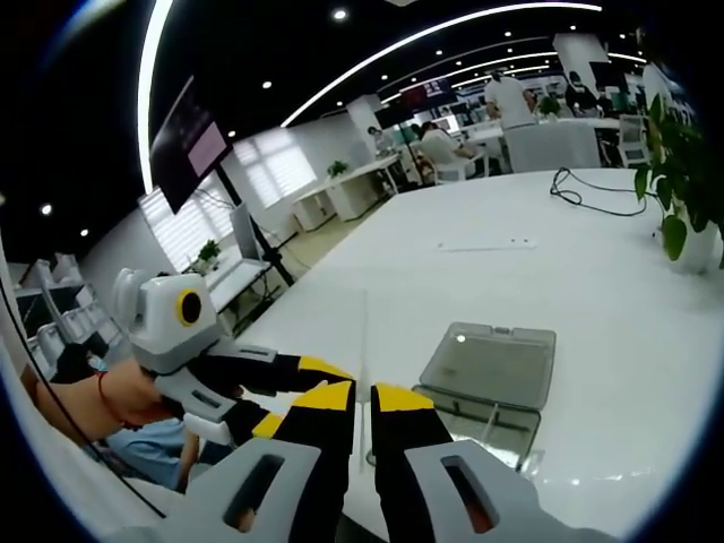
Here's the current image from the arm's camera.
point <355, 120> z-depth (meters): 5.31
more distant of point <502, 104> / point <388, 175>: point <388, 175>
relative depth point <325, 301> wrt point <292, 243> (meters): -4.13
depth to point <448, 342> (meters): 0.32
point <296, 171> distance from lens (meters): 5.14
